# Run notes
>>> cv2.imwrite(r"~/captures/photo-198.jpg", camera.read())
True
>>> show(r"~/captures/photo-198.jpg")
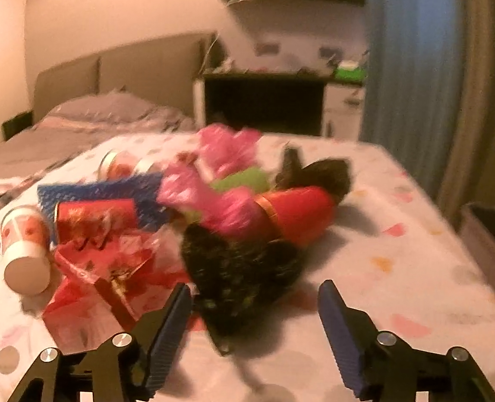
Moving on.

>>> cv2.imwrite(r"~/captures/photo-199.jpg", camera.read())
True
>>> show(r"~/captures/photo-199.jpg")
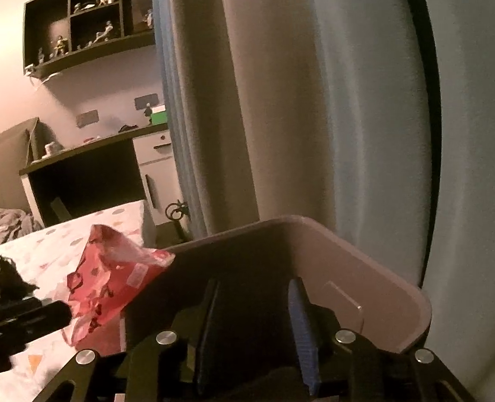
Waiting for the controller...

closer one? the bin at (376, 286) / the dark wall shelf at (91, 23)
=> bin
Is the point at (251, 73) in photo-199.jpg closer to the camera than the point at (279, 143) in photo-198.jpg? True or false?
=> true
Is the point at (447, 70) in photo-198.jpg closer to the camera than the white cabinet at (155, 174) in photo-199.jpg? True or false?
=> true
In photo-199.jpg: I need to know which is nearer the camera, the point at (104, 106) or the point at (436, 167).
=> point at (436, 167)
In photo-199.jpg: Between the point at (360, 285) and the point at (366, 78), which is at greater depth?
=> point at (360, 285)
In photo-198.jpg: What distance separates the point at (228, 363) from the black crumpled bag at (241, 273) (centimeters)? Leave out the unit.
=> 6.6
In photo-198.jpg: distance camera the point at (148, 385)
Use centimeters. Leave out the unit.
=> 5.8
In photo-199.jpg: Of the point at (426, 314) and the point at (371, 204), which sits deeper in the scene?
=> point at (371, 204)
